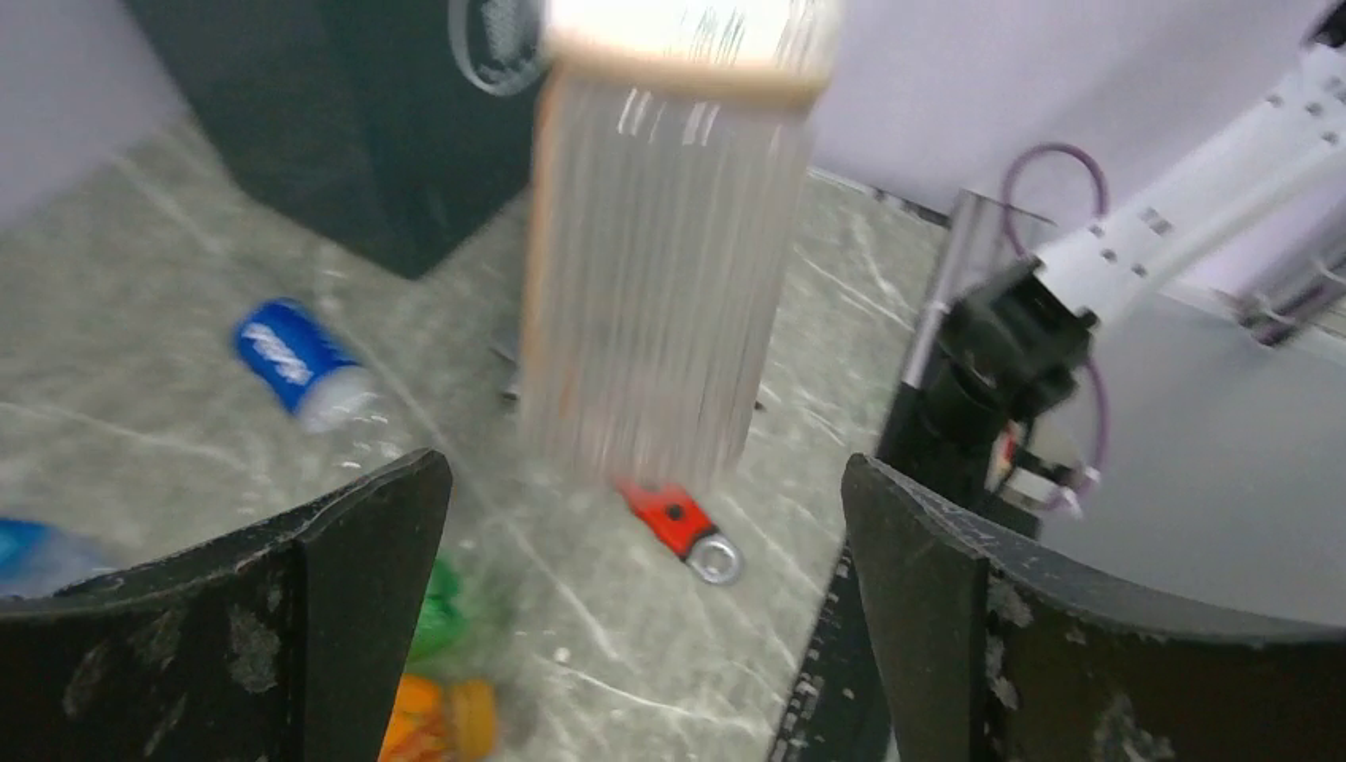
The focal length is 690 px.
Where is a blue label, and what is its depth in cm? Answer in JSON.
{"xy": [292, 353], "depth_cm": 44.3}
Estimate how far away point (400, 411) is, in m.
0.492
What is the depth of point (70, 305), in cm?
51.0
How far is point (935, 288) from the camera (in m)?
0.620
